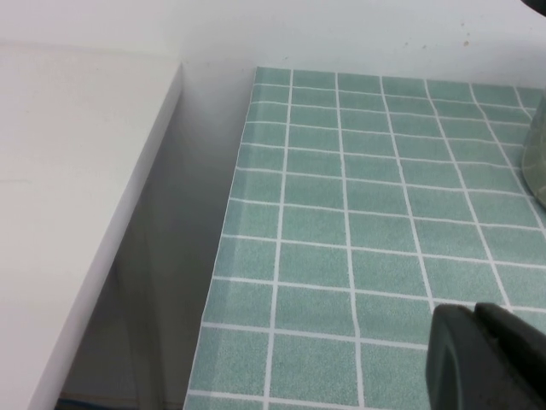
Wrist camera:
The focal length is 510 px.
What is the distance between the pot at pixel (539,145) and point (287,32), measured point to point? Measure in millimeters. About 264 millimeters
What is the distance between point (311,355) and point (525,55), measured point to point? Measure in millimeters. About 418 millimeters
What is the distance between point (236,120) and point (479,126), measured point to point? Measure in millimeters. About 256 millimeters
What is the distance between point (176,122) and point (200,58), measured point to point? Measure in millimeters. About 80 millimeters
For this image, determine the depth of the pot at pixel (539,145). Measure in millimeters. About 408 millimeters
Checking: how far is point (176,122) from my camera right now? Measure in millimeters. About 588 millimeters
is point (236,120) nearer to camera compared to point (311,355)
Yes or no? No
